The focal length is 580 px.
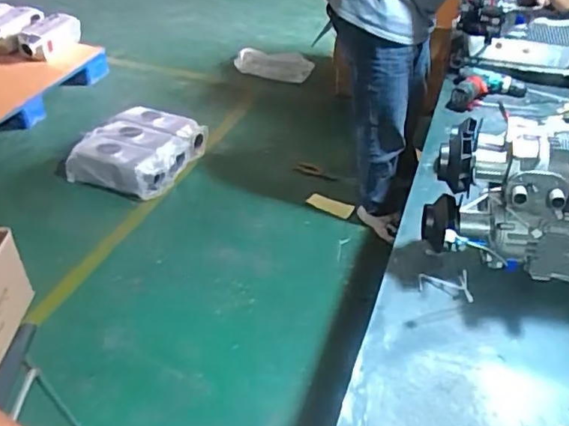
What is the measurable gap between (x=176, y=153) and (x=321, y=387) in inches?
44.95

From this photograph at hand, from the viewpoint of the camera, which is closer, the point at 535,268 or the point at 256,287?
the point at 535,268

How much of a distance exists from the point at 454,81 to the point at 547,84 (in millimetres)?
254

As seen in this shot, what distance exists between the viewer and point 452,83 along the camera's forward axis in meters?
1.643

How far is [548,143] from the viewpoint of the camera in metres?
0.933

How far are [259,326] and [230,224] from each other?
46.2cm

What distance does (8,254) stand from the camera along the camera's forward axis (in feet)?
4.075

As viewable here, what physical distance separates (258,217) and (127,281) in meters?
0.528

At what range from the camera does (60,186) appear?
2.405m

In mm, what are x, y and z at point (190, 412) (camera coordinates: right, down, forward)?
(-256, 556, 1666)

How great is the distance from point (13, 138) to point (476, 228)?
218.8 centimetres

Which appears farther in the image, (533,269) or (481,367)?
(533,269)

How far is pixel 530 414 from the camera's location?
2.689ft

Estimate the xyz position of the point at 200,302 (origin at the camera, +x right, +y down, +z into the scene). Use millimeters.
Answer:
(-266, 289, 1915)

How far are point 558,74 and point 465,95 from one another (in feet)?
0.897

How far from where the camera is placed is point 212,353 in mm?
1766

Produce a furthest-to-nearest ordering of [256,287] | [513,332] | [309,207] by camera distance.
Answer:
[309,207], [256,287], [513,332]

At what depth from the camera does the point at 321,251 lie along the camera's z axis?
210.3 cm

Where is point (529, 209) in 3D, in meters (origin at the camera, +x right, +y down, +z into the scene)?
(0.402, -0.006, 0.924)

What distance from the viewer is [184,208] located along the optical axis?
228.7 centimetres

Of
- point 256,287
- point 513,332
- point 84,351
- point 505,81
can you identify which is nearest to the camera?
point 513,332

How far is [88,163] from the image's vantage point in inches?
92.90

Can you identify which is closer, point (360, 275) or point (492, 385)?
point (492, 385)
